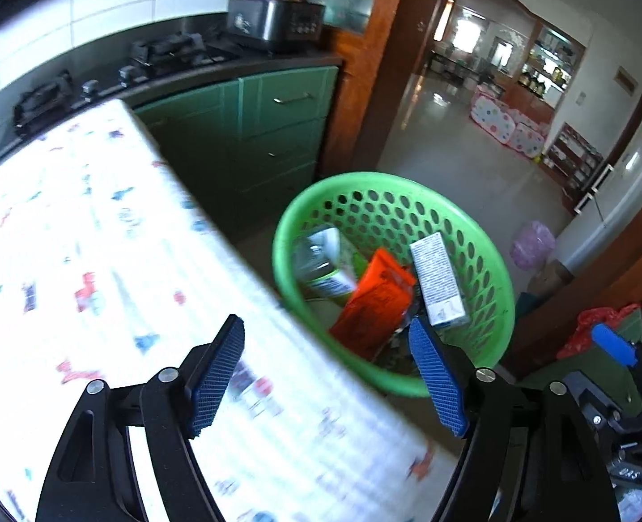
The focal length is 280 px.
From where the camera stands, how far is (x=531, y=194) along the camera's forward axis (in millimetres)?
2122

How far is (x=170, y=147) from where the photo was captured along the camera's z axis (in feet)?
1.93

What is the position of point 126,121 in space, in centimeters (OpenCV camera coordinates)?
(-30.9, -21.5, 31.3)

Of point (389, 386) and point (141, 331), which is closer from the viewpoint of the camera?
point (141, 331)

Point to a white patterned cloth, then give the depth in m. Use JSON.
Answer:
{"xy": [102, 249], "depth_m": 0.188}

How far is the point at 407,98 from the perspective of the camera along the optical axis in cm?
285.6

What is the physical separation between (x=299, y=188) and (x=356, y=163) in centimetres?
27.0

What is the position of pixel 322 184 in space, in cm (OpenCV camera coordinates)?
(0.2, -8.7, 30.5)

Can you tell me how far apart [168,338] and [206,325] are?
0.097ft

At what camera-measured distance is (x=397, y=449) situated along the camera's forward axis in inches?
5.70

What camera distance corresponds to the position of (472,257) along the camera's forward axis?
1.075ft

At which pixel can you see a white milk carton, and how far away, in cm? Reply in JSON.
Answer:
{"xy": [437, 280], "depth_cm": 29.5}

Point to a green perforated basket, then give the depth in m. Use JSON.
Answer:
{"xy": [502, 280], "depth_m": 0.276}

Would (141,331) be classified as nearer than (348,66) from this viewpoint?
Yes

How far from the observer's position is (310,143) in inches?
39.86

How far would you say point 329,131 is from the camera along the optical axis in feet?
3.40

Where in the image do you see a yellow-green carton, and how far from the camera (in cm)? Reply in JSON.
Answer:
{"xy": [321, 262], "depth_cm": 25.0}

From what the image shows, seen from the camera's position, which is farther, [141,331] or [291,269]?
[291,269]

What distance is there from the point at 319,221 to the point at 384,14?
0.81 meters

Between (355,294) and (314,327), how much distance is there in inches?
2.73

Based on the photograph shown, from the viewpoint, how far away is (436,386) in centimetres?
8.4

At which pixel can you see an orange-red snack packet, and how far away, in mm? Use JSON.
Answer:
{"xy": [377, 303], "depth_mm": 268}
